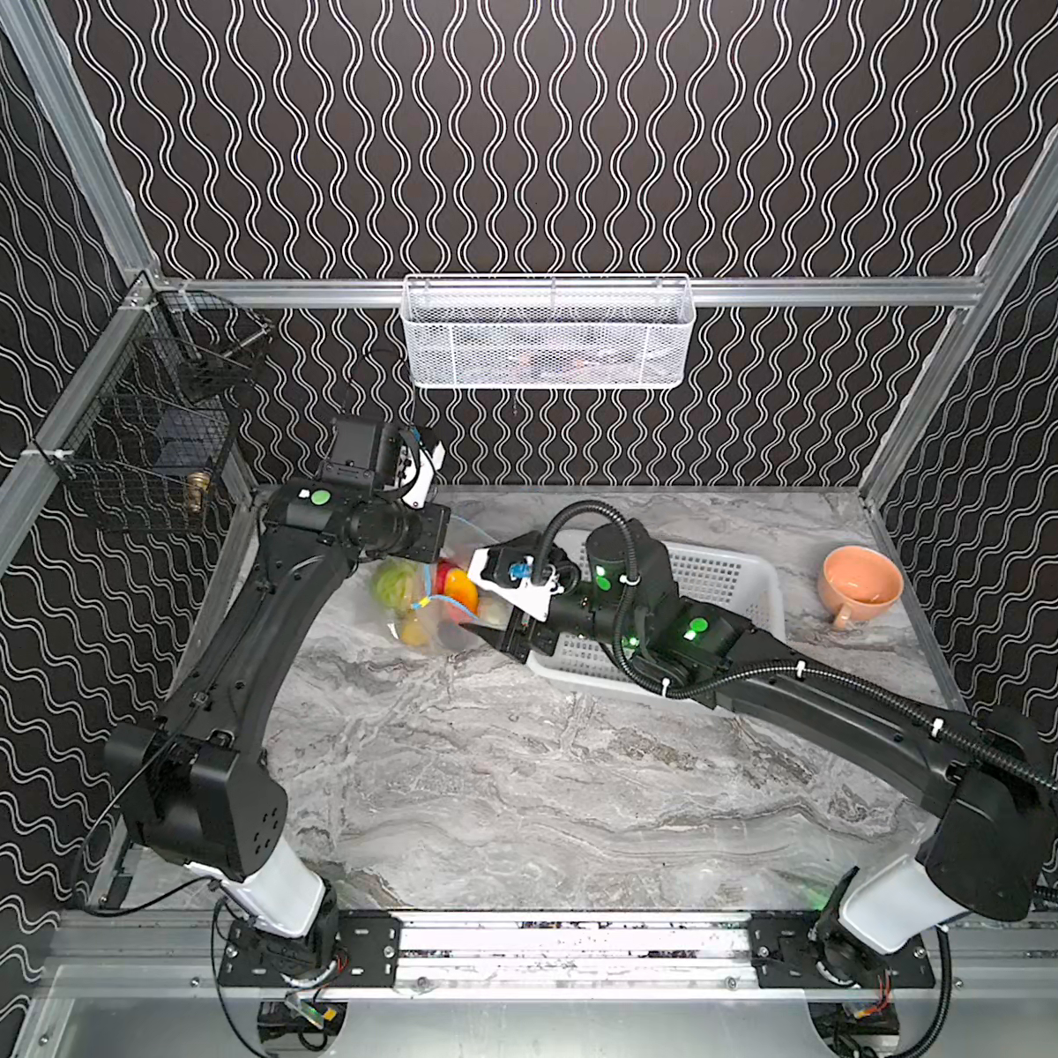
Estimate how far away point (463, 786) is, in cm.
88.4
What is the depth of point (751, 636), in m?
0.56
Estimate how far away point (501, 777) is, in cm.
89.3
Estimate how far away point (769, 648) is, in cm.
54.4
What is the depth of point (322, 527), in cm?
53.6
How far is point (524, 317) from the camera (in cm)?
60.7
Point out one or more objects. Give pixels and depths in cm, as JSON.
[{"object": "orange ceramic cup", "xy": [854, 583], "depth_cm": 106.5}, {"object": "brass fitting in basket", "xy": [197, 481], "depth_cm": 82.9}]
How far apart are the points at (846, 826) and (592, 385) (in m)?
0.68
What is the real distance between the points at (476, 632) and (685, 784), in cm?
39.6
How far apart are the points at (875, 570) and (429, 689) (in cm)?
71.6
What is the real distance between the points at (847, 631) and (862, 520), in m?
0.26
